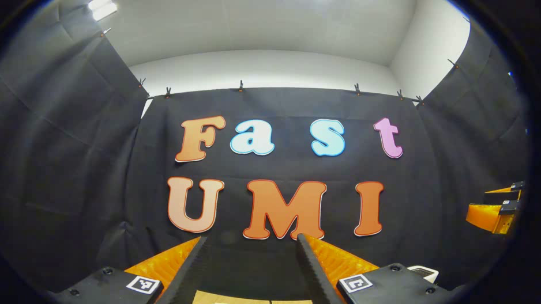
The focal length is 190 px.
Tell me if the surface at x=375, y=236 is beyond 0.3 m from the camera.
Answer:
Yep.
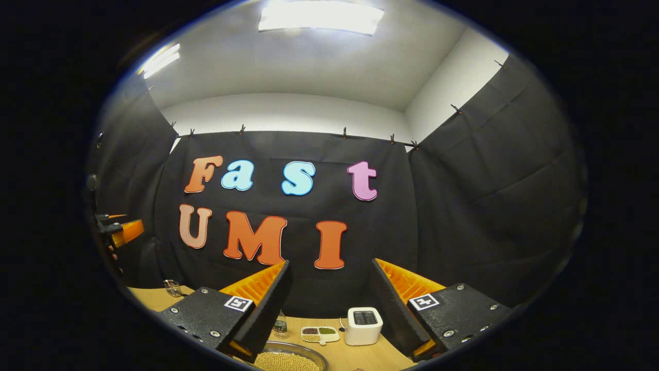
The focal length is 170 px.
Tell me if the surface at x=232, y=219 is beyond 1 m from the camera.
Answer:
Nope.
